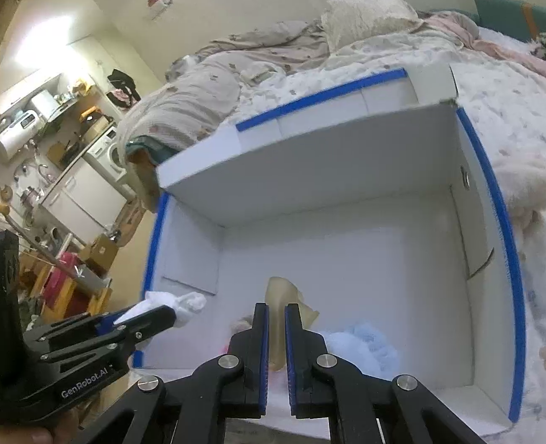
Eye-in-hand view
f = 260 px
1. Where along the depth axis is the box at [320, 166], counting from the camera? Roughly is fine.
The depth is 253 mm.
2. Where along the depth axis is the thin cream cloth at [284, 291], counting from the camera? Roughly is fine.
The depth is 140 mm.
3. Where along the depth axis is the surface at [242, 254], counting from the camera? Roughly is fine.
The depth is 360 mm.
